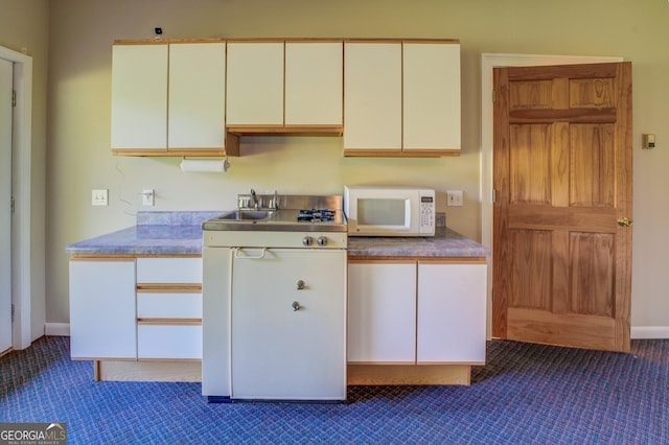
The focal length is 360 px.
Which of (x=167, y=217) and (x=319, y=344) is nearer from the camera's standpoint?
(x=319, y=344)

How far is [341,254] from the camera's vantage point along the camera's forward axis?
1908mm

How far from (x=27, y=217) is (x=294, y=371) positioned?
2162 millimetres

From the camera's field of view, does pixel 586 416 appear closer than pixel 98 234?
Yes

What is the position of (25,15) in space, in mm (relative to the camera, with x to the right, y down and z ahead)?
(-2097, -1409, 2463)

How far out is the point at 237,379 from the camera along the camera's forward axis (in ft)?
6.37

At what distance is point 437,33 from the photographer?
2.63 meters

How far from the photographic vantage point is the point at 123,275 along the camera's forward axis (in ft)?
6.63

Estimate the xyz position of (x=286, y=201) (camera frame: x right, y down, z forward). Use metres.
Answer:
(-0.35, -0.16, 2.63)

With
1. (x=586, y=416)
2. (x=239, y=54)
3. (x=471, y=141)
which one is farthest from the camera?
(x=471, y=141)

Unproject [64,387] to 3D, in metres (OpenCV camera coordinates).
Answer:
(-1.55, 0.95, 2.08)

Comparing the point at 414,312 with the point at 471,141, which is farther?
the point at 471,141

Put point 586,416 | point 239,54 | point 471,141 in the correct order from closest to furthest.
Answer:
point 586,416 → point 239,54 → point 471,141

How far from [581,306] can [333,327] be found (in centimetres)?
191

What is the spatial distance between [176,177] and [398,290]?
1813mm

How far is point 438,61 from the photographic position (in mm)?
2262

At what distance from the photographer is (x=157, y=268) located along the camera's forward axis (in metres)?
2.02

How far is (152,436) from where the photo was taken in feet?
5.62

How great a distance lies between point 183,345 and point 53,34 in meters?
2.44

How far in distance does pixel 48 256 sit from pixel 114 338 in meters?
1.16

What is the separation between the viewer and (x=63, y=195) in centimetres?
267

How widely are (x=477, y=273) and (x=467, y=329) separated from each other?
1.06 feet

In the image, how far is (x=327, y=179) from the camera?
267 cm
